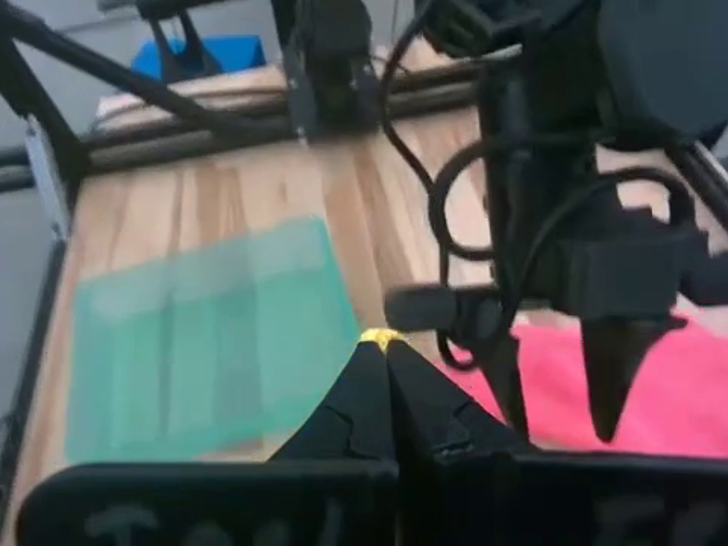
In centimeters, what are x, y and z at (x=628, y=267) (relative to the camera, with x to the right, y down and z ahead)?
(10.9, -0.2, 21.3)

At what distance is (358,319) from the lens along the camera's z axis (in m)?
0.498

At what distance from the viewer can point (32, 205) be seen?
1.943 feet

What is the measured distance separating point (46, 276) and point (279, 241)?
0.283 meters

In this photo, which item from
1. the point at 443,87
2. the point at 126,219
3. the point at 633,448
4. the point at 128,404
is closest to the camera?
the point at 633,448

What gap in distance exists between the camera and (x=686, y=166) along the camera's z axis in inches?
22.65

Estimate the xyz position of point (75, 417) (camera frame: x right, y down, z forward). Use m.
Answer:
(-0.278, 0.140, 0.452)

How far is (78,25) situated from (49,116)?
2529mm

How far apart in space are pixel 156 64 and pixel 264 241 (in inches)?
65.15

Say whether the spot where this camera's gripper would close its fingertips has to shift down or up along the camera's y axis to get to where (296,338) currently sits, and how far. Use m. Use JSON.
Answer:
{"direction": "down", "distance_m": 0.047}

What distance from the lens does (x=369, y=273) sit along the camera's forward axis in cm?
52.9

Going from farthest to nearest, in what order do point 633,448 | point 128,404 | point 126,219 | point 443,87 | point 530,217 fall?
point 443,87
point 126,219
point 128,404
point 633,448
point 530,217

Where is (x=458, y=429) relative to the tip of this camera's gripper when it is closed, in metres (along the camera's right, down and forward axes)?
(0.011, 0.002, -0.042)

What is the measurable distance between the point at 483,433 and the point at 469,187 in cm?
54.7

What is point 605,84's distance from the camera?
0.200 meters

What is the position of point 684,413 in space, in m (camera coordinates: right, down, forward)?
(0.259, 0.114, 0.419)

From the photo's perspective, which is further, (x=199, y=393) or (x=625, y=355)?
(x=199, y=393)

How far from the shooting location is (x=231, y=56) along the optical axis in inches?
73.66

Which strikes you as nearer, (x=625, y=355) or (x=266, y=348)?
(x=625, y=355)

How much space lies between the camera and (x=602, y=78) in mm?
200

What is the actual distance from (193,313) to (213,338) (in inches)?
1.63

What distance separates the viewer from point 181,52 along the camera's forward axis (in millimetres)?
1746

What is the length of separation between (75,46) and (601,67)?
1.794 feet

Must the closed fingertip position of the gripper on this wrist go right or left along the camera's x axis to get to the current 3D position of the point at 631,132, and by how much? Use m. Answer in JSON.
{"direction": "right", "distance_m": 0.104}

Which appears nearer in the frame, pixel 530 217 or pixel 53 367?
pixel 530 217

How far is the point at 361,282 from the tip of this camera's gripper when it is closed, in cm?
41.2

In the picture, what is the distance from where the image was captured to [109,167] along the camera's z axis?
25.46 inches
